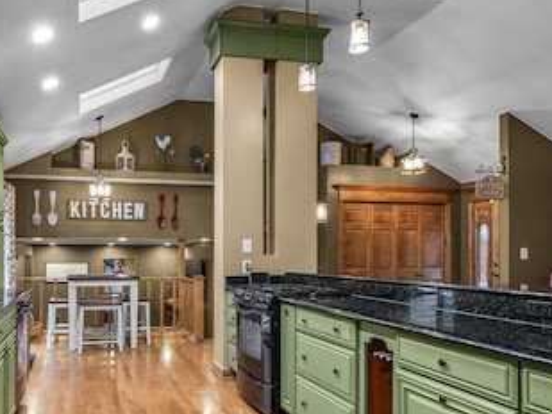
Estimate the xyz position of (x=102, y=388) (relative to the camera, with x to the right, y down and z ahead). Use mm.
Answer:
(-1461, 1531, 3966)

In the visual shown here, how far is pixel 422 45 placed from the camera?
5.99 metres

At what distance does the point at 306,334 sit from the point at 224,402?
1106 millimetres

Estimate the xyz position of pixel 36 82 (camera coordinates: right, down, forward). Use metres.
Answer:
(-2.01, -1.05, 4.06)

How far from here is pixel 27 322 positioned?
3964mm

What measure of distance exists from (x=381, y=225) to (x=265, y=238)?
3.94 meters

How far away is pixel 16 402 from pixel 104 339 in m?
2.67

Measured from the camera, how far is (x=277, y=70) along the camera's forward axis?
5.04 m

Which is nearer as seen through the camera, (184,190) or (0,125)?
(0,125)

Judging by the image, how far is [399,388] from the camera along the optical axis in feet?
7.41

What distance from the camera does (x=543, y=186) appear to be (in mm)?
6789

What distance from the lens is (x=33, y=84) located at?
160 inches

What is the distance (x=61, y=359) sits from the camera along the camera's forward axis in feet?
16.3

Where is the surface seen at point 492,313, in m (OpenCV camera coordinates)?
(1.01, 0.53, 2.67)

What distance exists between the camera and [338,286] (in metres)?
4.07

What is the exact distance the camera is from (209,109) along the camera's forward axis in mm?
7989

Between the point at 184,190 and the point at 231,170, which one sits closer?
the point at 231,170

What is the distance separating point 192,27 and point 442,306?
334cm

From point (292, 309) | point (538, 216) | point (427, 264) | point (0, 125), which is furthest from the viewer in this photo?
point (427, 264)

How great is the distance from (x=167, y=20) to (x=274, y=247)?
2.19 metres

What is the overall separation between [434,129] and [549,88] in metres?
1.75

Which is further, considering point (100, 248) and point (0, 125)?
point (100, 248)

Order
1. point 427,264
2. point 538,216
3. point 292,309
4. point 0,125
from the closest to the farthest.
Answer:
point 292,309
point 0,125
point 538,216
point 427,264
